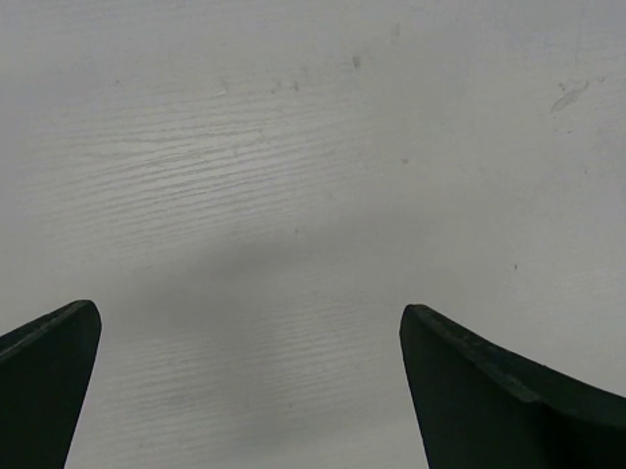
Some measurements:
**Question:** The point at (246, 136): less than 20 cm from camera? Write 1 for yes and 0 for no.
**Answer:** 0

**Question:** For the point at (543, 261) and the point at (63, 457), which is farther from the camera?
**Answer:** the point at (543, 261)

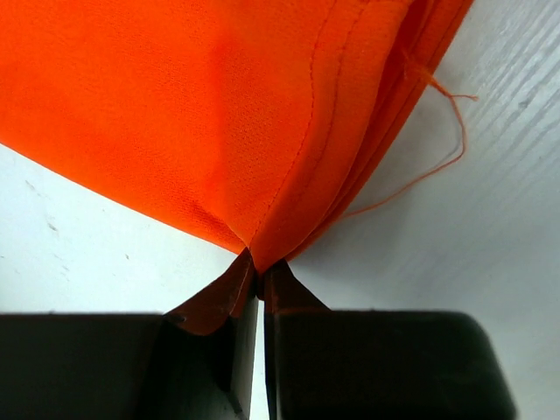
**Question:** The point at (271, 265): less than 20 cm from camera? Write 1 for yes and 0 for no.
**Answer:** 1

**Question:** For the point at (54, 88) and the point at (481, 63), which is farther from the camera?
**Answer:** the point at (54, 88)

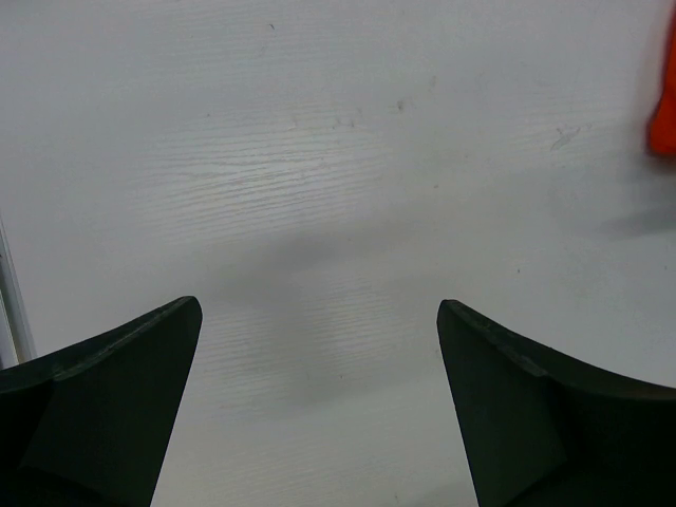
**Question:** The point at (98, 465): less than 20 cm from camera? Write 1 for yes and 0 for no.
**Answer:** 1

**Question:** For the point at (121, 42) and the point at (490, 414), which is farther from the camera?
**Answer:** the point at (121, 42)

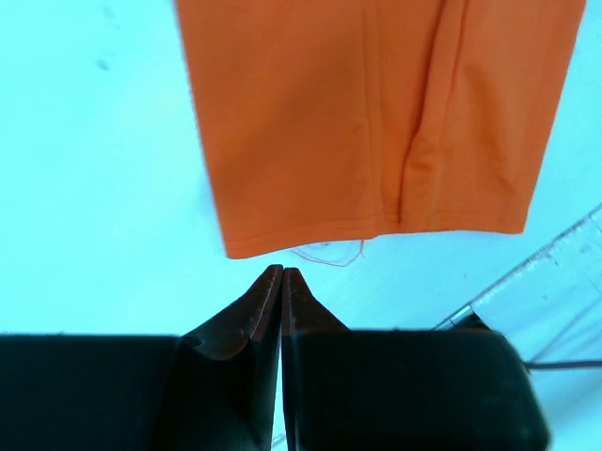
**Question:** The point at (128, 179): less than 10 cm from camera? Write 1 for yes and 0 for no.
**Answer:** 0

